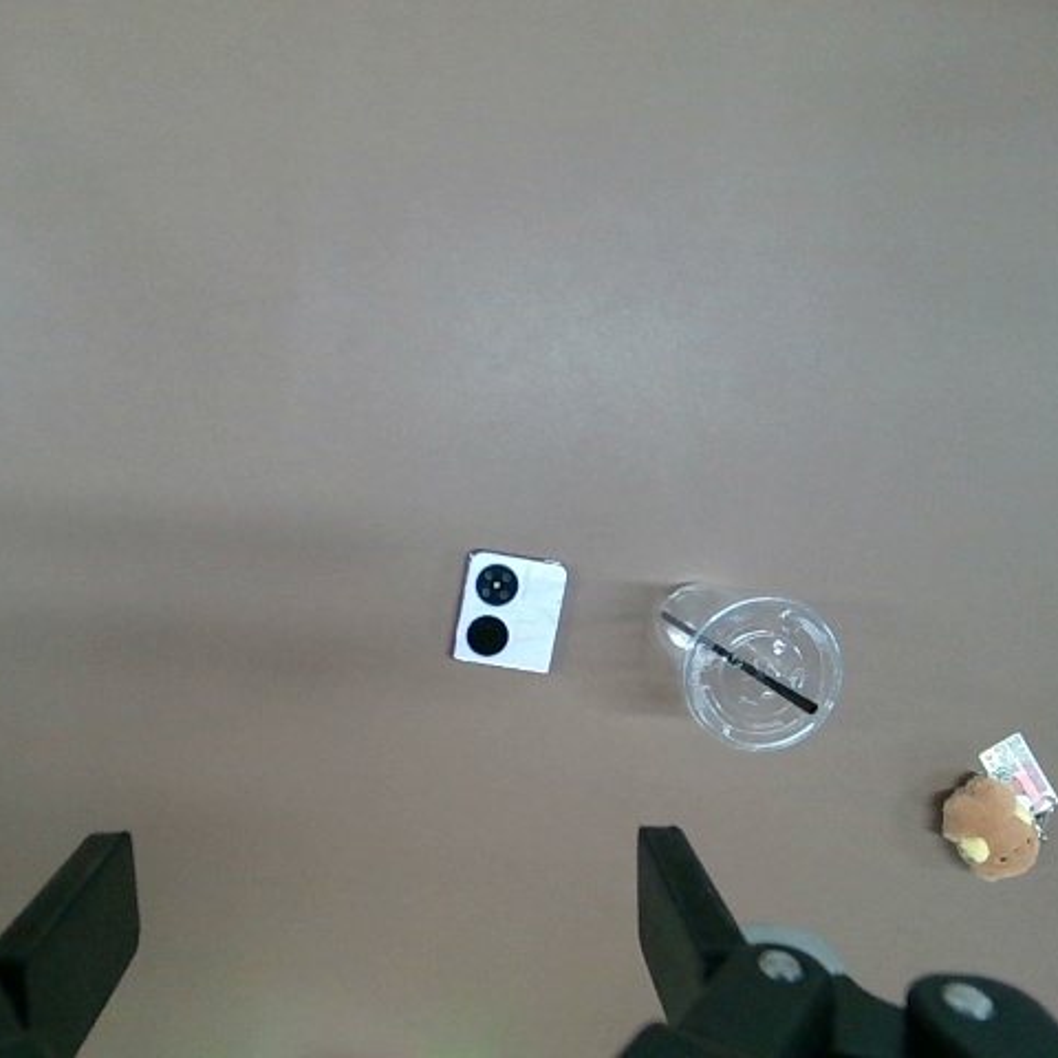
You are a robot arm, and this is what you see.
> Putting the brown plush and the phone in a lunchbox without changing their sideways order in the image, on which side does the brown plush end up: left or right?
right
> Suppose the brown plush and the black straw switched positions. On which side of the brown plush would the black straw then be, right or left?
right
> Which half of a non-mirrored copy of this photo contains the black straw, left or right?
right
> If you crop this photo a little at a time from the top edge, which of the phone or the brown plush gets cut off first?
the phone
